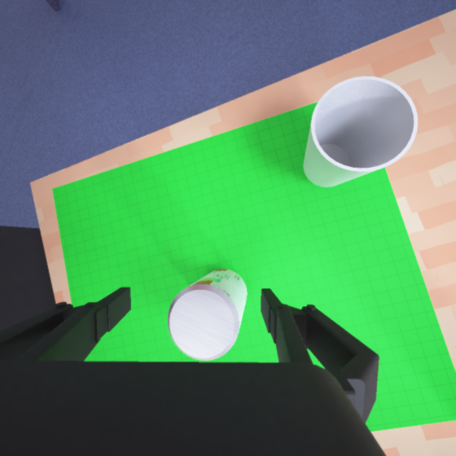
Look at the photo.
Input: Is the gripper pointing at the can tightly enough, meaning within 1.8 centimetres? Format: JSON
Output: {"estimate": false}
Input: Along the approach axis only, how far from the fingertips to the cup (centimetres)? Format: JSON
Output: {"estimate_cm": 11.7}
Input: is the cup on the gripper's right side
Format: JSON
Output: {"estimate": true}
Input: Relative to my gripper, is the spot at pixel [431, 430] on the left or the right? Format: JSON
Output: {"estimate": "right"}
Input: Q: in the gripper's own frame, how should the end effector translate to align with the spot at pixel [92, 214] (centimetres)? Format: JSON Positive means right and up.
Output: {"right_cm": -19.6, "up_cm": 5.4}
Input: gripper-frame offset to the spot at pixel [285, 184] (centimetres)? Format: JSON Count right and up and forward as positive.
Output: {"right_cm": 10.5, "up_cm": 9.8, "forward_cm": 16.4}
